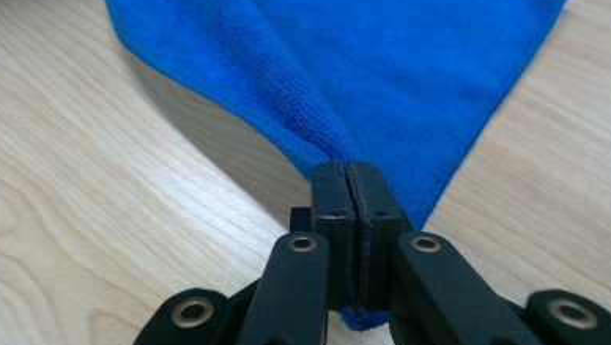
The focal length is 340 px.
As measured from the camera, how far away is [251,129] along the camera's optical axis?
168 mm

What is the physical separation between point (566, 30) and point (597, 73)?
40 mm

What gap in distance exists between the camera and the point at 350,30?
0.207m

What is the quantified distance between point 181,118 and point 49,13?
13.5 cm

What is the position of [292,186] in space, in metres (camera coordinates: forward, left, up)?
(0.151, 0.006, -0.006)

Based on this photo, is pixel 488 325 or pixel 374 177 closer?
pixel 488 325

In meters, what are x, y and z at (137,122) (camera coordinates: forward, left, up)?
(0.171, 0.083, 0.025)

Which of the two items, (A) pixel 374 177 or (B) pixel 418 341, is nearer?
(B) pixel 418 341

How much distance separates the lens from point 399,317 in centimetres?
7.3

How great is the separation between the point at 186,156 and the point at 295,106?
56 mm

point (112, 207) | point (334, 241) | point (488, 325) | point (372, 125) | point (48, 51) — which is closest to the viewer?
point (488, 325)

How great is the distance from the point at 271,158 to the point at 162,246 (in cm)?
5.9

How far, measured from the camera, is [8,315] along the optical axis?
12.3 centimetres

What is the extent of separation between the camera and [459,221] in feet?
0.469

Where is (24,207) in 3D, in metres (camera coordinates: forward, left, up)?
(0.146, 0.118, -0.015)

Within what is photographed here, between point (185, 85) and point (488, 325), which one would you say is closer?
point (488, 325)

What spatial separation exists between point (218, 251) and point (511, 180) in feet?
0.434

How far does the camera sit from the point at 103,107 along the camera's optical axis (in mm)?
176

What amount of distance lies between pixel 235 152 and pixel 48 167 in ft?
0.277

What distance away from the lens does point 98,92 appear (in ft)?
0.597

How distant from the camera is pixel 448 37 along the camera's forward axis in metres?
0.205

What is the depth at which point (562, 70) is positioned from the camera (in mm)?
193

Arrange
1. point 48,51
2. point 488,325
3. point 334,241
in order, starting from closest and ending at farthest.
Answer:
point 488,325
point 334,241
point 48,51
